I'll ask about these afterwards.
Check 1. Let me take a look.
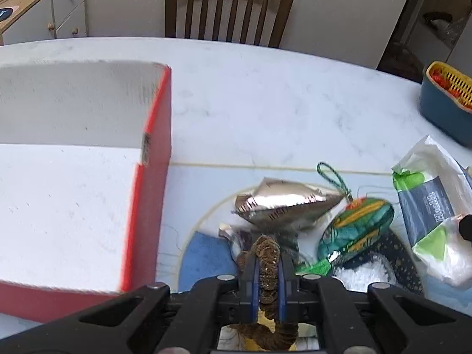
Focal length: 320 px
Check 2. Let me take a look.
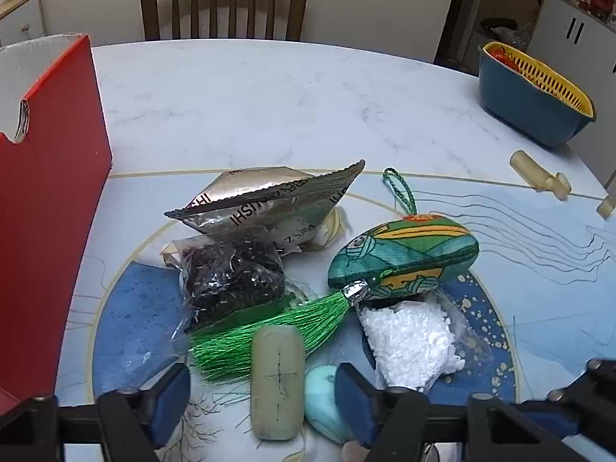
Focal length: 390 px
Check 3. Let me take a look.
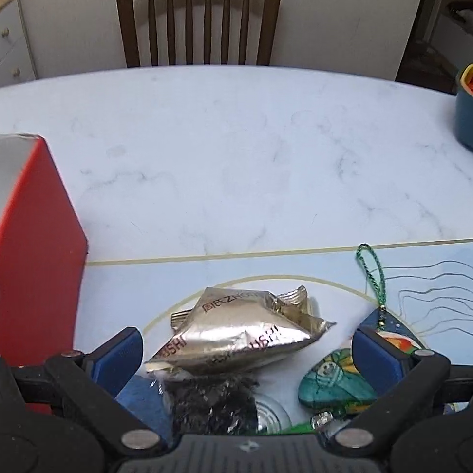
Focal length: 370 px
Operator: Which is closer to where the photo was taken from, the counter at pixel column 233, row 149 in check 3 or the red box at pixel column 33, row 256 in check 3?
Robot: Looking at the counter at pixel column 233, row 149 in check 3 and the red box at pixel column 33, row 256 in check 3, the camera sits closer to the red box.
